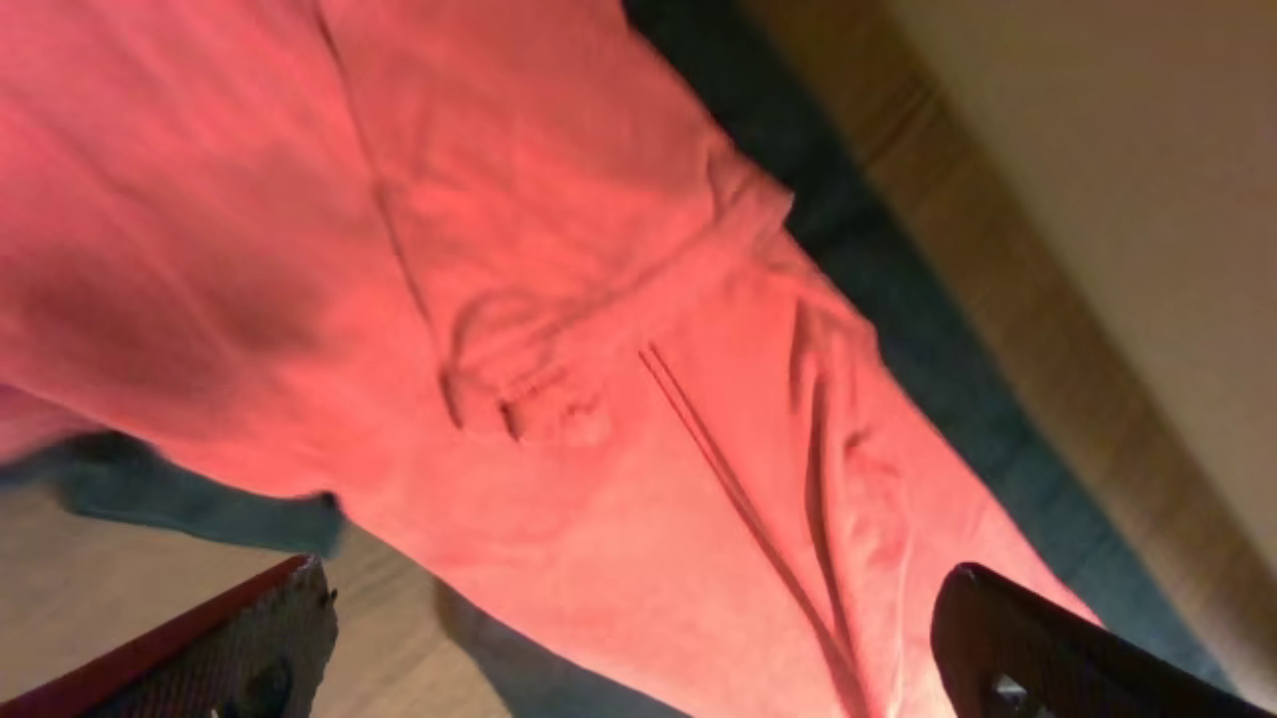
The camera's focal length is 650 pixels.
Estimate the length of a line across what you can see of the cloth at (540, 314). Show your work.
Actual span ≈ 21.0 cm
Opposite edges: (420, 560), (662, 66)
Apparent span = √((662 - 420)² + (560 - 66)²) = 550 px
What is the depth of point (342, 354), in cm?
21.4
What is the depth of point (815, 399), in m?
0.263
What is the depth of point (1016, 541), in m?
0.298
